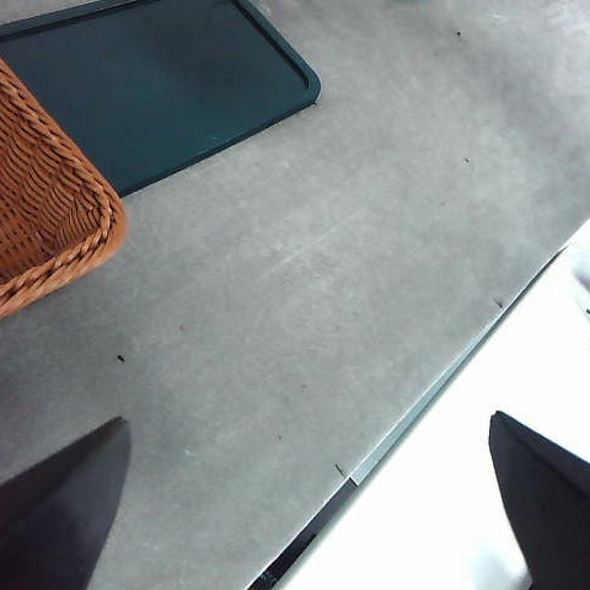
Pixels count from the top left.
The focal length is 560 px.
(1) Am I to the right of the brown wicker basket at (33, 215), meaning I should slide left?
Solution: yes
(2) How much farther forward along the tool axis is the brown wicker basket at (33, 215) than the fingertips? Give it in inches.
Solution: 9.5 in
